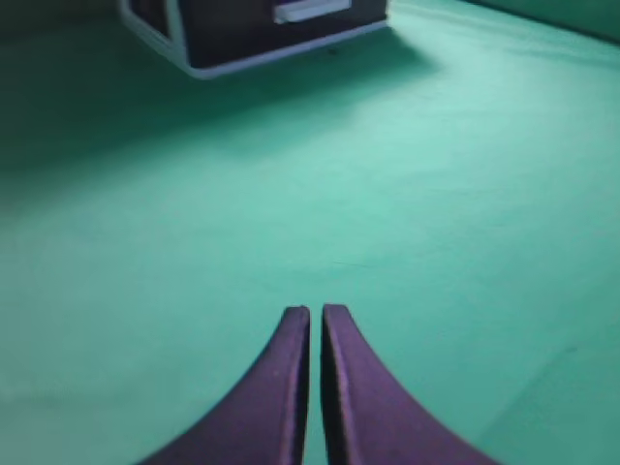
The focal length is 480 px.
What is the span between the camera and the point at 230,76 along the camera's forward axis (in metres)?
0.60

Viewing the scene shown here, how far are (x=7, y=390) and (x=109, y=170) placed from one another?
21.5cm

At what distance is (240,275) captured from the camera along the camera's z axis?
350 millimetres

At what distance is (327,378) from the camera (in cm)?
9.7

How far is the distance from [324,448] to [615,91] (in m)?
0.57

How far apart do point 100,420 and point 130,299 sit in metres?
0.09

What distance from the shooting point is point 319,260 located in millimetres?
364

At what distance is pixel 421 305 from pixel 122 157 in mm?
307

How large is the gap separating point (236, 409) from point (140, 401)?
232mm

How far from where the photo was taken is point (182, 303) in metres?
0.33

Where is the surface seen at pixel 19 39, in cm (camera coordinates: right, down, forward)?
(-38.4, -23.5, 63.6)

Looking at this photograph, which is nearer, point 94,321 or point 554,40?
point 94,321

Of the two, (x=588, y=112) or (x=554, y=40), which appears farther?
(x=554, y=40)

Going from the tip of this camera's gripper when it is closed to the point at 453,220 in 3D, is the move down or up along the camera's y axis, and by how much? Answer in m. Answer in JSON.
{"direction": "up", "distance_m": 0.029}

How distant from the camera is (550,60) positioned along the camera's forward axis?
66.1cm

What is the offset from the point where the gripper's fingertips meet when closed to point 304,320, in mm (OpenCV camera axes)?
(-3, -8, -13)

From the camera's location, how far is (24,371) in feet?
0.94

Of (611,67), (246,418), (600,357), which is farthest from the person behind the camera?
(611,67)

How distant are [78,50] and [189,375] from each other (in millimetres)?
511

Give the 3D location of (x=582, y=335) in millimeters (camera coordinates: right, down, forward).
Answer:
(180, 78, 317)

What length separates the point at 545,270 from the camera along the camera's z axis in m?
0.36

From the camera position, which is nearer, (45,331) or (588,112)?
(45,331)

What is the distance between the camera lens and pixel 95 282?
33.9cm

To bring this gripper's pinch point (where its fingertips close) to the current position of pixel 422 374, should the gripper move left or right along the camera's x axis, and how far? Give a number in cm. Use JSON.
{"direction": "right", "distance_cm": 6.7}

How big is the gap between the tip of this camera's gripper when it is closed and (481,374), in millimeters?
212

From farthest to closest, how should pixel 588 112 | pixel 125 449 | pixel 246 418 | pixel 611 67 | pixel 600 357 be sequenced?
pixel 611 67 > pixel 588 112 > pixel 600 357 > pixel 125 449 > pixel 246 418

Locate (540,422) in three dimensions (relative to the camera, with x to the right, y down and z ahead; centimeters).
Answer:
(13.0, 11.6, 27.1)
